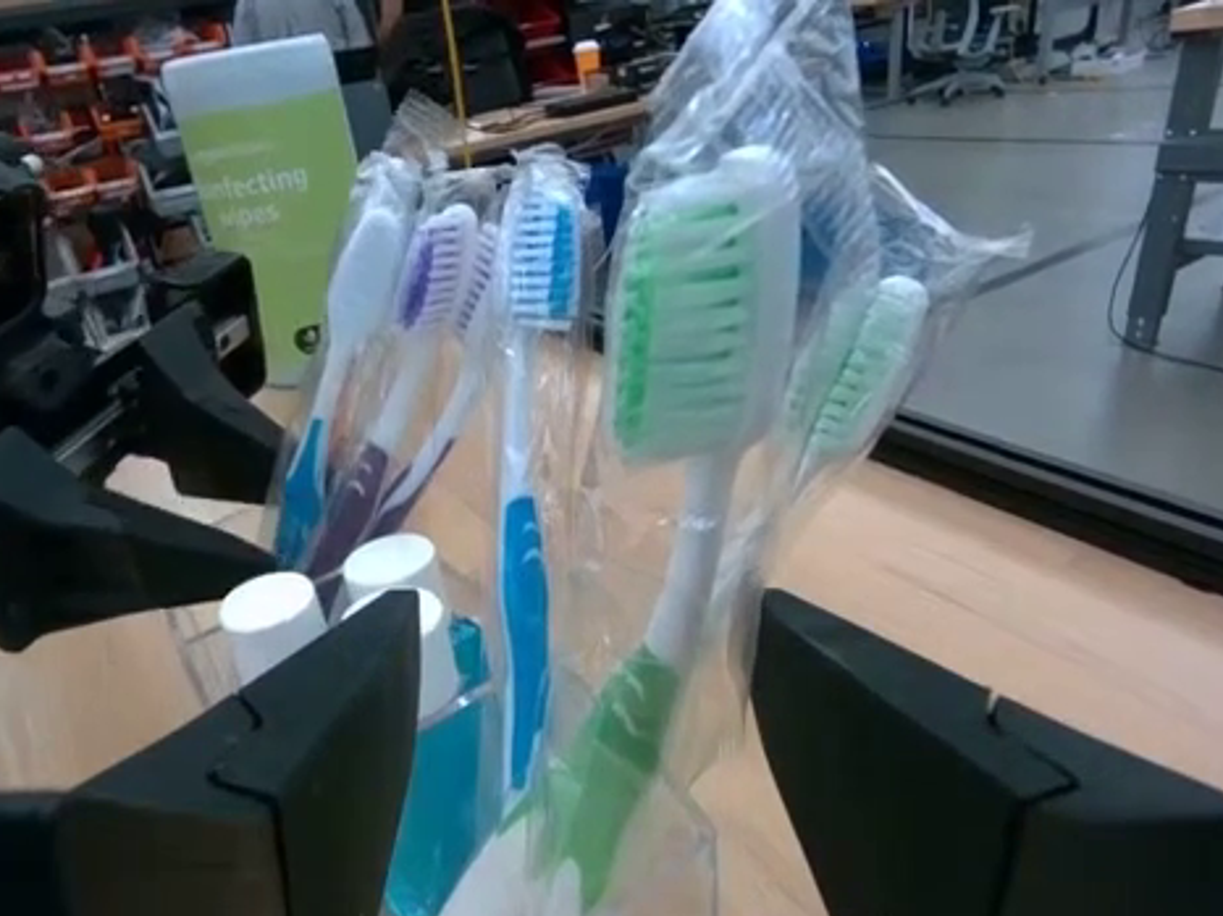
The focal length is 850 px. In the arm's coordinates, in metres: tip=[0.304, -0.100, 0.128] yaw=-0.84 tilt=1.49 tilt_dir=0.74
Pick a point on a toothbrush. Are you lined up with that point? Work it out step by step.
Toothbrush: pixel (371, 261)
Spot straight below the gripper: (605, 749)
Offset right in the picture ≈ -0.034 m
Offset up in the picture ≈ 0.103 m
Picture right, in the arm's axes = (cos(yaw), sin(yaw)) = (cos(-0.84), sin(-0.84)) = (0.667, -0.745)
Picture up, in the arm's axes = (-sin(yaw), cos(yaw)) = (0.745, 0.667)
Move = offset right · picture right + offset up · picture up = -0.034 · (0.667, -0.745) + 0.103 · (0.745, 0.667) = (0.054, 0.094) m
Target = tip + move = (0.304, -0.100) + (0.054, 0.094) = (0.358, -0.006) m
Length of the move = √(0.054² + 0.094²) = 0.108 m
Lined up (within 0.02 m)? 0.108 ≥ 0.02, so no
